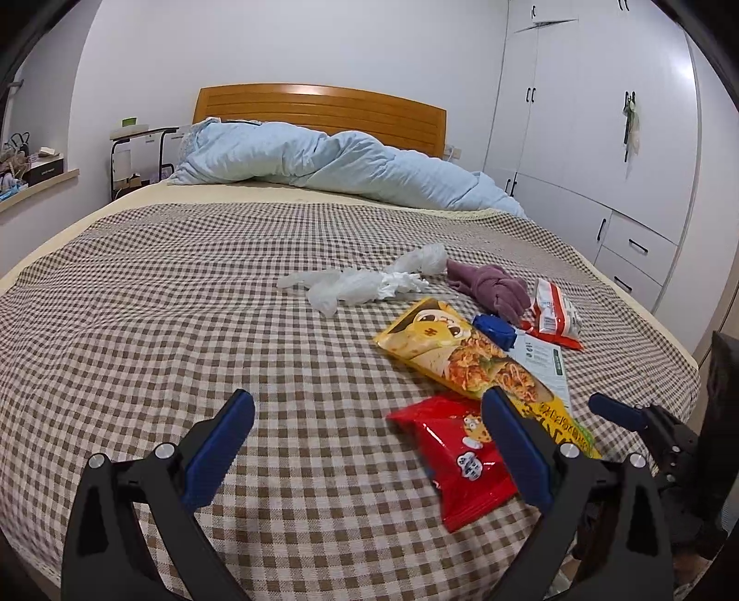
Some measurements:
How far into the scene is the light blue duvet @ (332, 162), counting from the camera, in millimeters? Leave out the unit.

845

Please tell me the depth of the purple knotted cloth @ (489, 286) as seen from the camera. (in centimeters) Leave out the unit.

34.1

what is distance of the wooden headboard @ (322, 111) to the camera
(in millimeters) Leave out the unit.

1515

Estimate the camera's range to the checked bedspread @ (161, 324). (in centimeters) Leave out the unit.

21.5

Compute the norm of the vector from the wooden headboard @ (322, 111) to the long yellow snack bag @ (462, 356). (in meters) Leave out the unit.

1.921

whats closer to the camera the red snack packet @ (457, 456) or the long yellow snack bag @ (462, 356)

red snack packet

